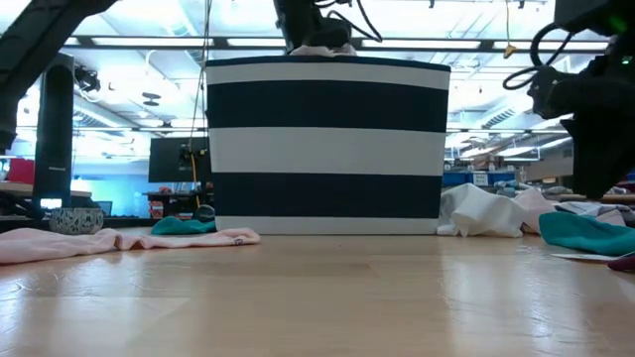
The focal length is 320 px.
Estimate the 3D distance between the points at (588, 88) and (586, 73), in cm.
8.2
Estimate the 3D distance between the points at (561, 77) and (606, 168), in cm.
10.8
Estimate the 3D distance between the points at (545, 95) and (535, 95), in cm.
1.4
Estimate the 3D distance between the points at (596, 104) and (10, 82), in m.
0.63
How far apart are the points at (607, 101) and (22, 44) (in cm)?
62.1
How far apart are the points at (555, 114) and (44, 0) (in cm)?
65.1
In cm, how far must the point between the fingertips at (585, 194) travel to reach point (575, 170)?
3.8
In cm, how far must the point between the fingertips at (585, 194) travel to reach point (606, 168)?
4.3
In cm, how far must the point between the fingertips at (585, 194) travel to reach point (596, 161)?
4.9
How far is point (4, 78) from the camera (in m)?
0.38
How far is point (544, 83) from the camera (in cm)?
36.4
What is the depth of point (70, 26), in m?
0.43
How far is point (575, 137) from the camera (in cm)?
33.4
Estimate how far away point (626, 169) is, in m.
0.35
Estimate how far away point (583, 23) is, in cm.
31.0
